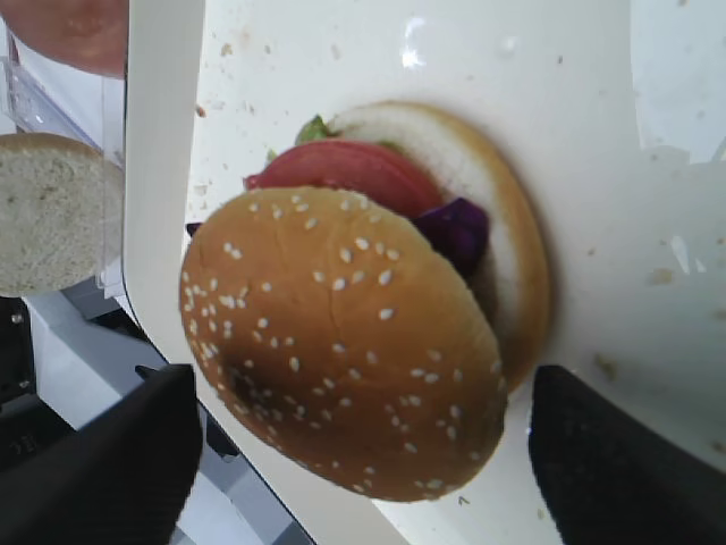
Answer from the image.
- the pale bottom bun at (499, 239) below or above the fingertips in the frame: above
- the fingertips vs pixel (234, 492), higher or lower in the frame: higher
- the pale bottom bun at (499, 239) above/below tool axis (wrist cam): 0.033 m up
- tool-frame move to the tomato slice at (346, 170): 0.004 m left, then 0.045 m up, then 0.030 m forward
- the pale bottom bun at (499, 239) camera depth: 0.122 m
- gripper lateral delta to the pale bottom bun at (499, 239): 0.030 m right
